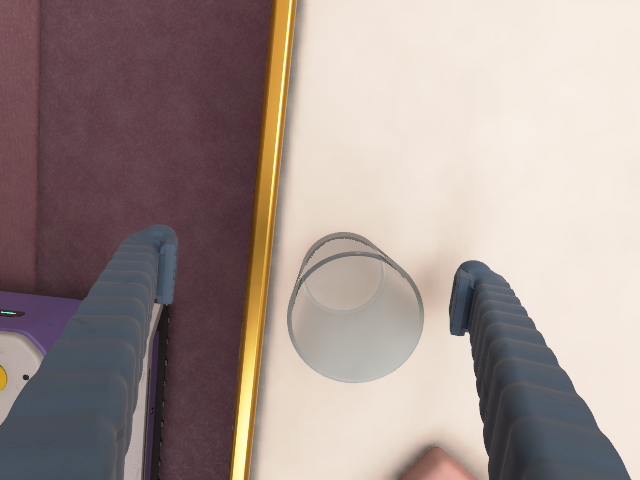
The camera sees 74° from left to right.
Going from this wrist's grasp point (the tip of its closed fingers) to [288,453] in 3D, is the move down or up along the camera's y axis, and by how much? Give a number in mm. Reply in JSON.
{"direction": "down", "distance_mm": 160}

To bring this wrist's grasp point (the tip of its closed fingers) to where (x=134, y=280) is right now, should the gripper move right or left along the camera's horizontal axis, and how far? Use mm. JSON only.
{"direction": "left", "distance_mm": 77}

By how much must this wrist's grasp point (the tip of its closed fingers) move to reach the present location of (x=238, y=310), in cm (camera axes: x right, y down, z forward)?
(-15.1, 10.8, 50.0)

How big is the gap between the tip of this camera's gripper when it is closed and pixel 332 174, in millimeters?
83

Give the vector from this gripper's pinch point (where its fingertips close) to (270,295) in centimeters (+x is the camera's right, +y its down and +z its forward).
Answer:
(-3.8, 2.1, 4.6)

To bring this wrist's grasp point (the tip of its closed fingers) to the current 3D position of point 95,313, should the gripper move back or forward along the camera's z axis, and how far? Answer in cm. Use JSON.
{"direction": "back", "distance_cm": 15.9}

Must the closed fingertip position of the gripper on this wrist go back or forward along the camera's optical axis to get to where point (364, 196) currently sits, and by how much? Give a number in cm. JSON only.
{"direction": "forward", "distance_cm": 3.3}

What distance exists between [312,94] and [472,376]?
265mm

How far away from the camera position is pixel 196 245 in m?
0.782

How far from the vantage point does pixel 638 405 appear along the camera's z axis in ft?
1.194

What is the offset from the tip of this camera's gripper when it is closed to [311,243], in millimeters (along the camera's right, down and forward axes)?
(-4, -22, 38)

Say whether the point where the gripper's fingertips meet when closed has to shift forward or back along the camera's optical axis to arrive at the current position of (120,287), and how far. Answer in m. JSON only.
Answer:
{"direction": "back", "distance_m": 0.132}

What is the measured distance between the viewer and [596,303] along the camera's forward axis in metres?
0.350

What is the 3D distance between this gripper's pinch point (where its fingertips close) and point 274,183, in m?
0.077

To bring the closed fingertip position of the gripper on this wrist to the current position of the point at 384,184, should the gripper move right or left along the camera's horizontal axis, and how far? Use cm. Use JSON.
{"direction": "right", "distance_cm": 5.4}

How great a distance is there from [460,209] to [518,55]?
0.400 ft

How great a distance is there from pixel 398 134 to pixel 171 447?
2.615ft

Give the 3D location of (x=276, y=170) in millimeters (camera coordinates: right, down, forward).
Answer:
(-33, -52, 320)

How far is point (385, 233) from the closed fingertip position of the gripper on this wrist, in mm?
73

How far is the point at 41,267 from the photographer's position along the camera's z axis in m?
0.785
